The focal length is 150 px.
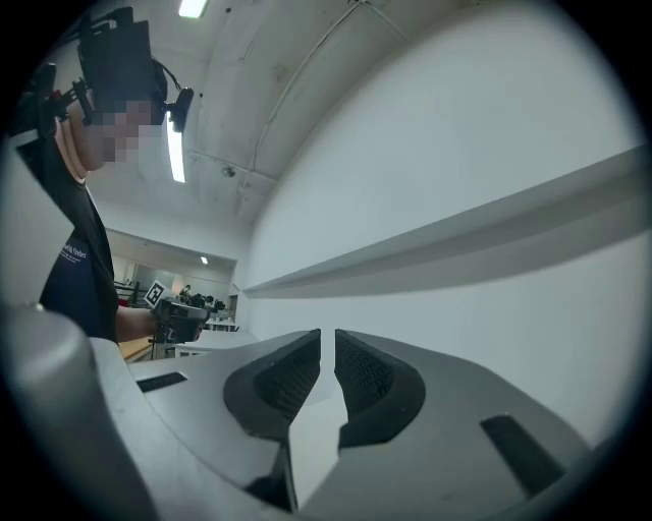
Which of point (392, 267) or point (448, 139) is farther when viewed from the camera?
point (392, 267)

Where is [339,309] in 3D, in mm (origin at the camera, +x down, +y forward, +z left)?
(301, 874, -80)

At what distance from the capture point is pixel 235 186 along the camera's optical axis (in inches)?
111.57

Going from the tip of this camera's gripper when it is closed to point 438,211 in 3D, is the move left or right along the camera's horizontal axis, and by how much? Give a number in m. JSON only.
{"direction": "right", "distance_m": 0.338}

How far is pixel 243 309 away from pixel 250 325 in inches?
25.37

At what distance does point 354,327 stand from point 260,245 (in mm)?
2093

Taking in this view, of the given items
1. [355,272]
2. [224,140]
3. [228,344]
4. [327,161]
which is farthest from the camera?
[224,140]

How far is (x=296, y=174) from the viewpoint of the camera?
1615 millimetres

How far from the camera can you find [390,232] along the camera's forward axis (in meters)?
0.51

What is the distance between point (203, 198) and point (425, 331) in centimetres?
461.6

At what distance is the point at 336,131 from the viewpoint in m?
1.05

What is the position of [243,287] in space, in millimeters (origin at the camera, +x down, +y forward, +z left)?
(625, 3076, 1781)

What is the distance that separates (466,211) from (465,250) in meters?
0.19

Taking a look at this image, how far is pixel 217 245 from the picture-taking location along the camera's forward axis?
3220mm

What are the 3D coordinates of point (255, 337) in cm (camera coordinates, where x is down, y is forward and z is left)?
(126.5, 218.5, 113.8)

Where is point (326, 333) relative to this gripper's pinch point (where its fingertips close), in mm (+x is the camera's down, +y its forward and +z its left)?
(421, 811, -10)

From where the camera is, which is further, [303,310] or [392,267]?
[303,310]

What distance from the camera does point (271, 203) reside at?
2.41 m

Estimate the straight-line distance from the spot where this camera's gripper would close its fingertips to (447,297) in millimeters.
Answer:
567

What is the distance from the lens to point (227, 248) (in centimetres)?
334.8

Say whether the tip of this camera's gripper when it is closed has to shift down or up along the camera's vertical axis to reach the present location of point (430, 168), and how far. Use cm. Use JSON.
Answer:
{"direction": "up", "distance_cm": 36.0}

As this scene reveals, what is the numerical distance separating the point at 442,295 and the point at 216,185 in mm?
3991

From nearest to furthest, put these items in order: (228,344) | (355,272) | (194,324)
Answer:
(194,324) < (355,272) < (228,344)

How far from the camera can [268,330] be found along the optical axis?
1808mm

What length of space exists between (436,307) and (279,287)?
157.8cm

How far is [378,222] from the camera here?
571 mm

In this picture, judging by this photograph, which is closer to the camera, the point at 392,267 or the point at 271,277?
the point at 392,267
